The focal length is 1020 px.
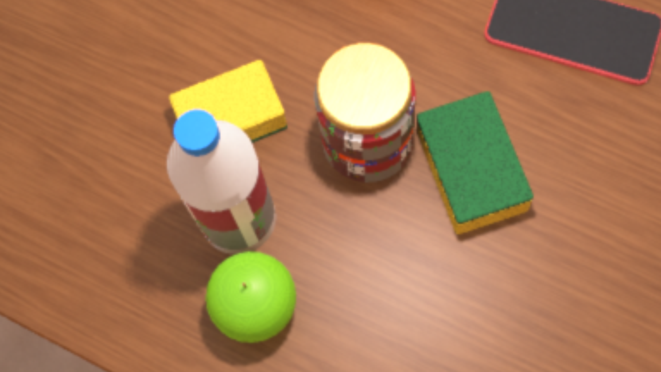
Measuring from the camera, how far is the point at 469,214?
33.37 inches

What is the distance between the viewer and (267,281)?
2.660 feet

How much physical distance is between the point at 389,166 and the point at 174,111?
194 mm

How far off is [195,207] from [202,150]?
0.08 metres

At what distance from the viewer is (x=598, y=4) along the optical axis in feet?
3.07

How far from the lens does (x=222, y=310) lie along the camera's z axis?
810 mm

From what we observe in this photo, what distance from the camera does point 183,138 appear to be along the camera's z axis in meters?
0.70

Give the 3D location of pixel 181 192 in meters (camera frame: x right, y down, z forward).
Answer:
(-0.109, 0.004, 0.756)

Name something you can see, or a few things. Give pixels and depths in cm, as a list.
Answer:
- jar [365, 111]: 79.3 cm
- phone [575, 30]: 92.9 cm
- bottle [221, 183]: 74.3 cm
- sponge [474, 162]: 86.2 cm

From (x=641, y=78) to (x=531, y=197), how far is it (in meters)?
0.16

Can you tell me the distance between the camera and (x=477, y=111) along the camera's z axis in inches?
34.55

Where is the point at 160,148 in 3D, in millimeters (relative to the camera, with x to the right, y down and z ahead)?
(-152, -33, 924)

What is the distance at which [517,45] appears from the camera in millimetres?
927

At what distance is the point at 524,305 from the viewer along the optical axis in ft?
2.81
